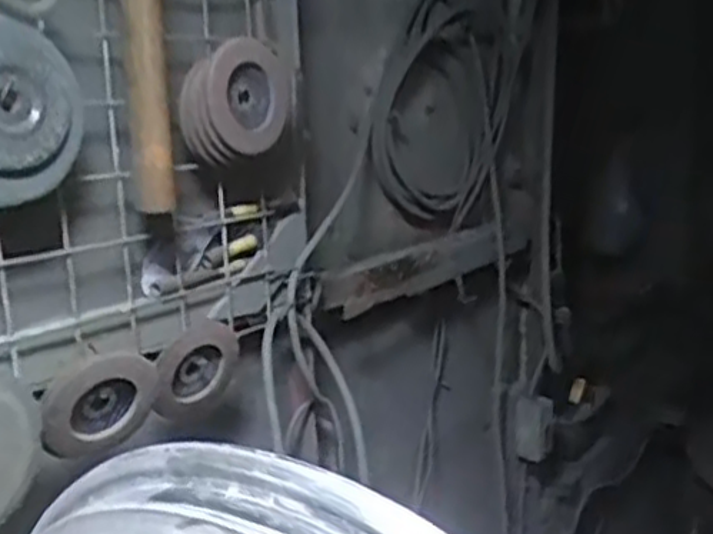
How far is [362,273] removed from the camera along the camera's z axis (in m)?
1.03

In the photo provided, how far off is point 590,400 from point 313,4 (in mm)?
969

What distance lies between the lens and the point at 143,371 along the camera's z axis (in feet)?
2.25

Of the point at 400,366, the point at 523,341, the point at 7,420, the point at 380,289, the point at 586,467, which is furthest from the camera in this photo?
the point at 586,467

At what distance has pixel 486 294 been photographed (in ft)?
4.06

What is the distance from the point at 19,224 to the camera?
0.63 m

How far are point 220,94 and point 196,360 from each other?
0.746ft

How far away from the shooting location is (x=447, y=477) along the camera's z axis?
130.4 centimetres

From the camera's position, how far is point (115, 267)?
0.70m

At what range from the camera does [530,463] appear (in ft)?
4.47

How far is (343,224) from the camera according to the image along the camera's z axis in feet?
3.46

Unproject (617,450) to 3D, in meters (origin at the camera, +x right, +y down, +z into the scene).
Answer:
(0.520, 0.365, 1.663)

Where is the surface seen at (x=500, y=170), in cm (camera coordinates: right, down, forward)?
(21.0, -14.0, 123.6)

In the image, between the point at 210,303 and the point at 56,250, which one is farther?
the point at 210,303

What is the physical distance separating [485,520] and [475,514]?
26mm

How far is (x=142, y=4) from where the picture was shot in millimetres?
657

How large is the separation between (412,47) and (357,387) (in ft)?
1.49

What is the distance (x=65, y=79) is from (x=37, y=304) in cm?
16.8

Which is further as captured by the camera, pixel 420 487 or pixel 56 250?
pixel 420 487

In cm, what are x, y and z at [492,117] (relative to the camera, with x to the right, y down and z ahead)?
(19.4, -21.3, 121.5)

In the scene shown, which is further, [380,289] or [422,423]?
[422,423]

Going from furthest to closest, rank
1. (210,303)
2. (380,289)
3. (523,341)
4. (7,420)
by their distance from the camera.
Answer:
(523,341) > (380,289) > (210,303) > (7,420)

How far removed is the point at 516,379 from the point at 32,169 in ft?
2.99
